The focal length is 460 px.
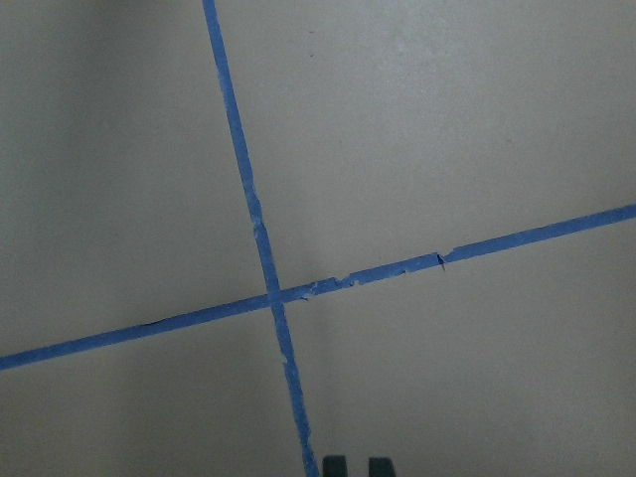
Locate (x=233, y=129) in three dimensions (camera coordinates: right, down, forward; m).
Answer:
(-0.070, -0.087, 0.373)

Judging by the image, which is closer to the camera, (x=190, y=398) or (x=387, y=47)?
(x=190, y=398)

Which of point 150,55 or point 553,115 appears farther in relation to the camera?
point 150,55

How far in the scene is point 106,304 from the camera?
0.357 metres

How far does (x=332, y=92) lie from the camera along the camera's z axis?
0.371 m

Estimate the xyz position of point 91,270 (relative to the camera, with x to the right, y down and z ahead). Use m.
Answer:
(-0.180, 0.027, 0.363)

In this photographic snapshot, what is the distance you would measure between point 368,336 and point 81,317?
0.222m

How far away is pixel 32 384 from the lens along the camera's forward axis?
1.155ft

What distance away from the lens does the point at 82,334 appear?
0.355 metres

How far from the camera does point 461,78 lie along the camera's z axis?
1.195ft

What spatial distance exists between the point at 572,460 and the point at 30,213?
1.473ft

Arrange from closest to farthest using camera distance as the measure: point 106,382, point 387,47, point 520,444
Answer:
point 520,444 < point 106,382 < point 387,47

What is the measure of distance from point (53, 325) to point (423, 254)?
0.292 m

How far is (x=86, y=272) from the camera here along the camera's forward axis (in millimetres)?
363

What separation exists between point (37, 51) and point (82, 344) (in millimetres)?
258

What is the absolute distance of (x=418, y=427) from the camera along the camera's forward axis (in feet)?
1.063

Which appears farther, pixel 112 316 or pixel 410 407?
pixel 112 316

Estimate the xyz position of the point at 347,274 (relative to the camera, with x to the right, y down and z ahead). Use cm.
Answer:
(2.1, 2.8, 34.6)

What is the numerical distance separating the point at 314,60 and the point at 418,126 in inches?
4.02

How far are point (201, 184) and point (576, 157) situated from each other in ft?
0.951

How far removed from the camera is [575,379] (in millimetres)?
321

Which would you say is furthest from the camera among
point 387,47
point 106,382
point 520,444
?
point 387,47

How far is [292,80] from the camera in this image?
14.79 inches
